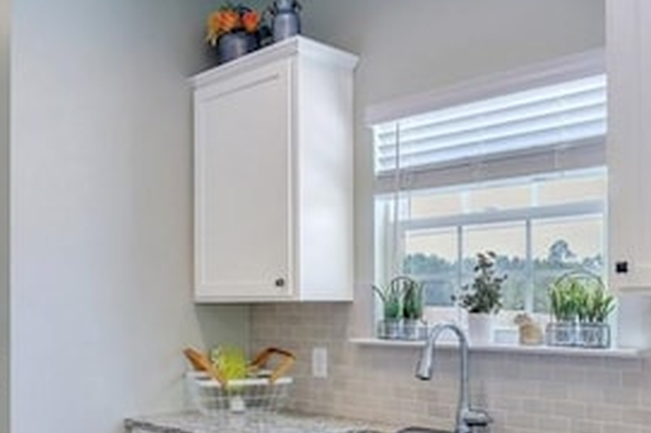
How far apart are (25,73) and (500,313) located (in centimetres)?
195

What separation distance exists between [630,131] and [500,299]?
77 centimetres

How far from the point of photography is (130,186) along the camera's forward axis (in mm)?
3092

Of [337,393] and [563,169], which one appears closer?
[563,169]

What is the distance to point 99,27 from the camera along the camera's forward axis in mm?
3065

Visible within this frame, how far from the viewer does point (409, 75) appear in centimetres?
294

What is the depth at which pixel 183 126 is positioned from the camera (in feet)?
11.0

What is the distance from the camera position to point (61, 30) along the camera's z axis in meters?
2.93

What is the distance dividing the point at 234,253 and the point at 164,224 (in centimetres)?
37

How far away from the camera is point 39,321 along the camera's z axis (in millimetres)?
2700

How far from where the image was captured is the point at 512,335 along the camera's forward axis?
8.38ft

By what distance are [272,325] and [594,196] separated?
1493mm

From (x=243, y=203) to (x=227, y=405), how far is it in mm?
895

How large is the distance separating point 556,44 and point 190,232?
1633 mm

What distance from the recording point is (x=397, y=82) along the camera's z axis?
297 cm

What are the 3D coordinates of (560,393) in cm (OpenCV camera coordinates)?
(73, 57, 240)

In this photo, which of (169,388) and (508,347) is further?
(169,388)

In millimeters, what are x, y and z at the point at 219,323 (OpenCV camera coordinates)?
(-493, 495, 3355)

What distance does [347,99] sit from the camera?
310cm

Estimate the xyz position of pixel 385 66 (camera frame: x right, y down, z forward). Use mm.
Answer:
(214, -564, 3027)
